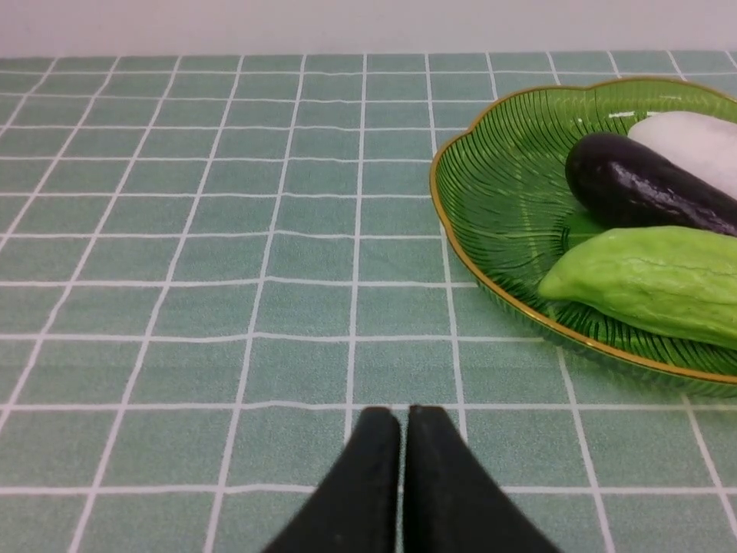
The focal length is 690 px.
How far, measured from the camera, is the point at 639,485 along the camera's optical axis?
263mm

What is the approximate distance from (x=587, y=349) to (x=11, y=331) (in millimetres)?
262

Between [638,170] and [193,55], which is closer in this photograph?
[638,170]

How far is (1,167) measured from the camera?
444 millimetres

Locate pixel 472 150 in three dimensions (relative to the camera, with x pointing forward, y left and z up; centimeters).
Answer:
(39.8, -6.0, 7.2)

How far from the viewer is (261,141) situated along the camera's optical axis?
0.47 meters

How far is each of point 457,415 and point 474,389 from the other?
0.054 ft

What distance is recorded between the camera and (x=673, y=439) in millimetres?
280

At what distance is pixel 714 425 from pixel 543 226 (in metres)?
0.14

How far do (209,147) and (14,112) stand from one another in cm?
15.2

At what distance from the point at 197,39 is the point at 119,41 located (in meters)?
0.06

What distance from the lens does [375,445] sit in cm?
9.8

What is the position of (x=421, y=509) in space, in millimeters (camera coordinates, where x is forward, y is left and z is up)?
(88, -7, -30)

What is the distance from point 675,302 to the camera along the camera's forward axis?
11.78 inches

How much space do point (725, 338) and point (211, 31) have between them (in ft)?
1.46

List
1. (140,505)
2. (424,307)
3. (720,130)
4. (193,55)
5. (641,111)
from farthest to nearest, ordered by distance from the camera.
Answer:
1. (193,55)
2. (641,111)
3. (720,130)
4. (424,307)
5. (140,505)

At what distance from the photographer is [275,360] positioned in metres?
0.32

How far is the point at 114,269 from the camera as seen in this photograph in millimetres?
366

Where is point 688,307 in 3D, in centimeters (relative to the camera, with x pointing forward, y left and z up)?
(29.8, -13.9, -1.3)

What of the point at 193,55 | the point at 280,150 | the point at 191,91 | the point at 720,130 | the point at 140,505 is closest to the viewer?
the point at 140,505

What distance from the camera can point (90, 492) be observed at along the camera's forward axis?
0.868 ft

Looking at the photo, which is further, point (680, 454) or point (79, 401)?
point (79, 401)

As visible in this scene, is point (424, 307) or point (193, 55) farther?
point (193, 55)
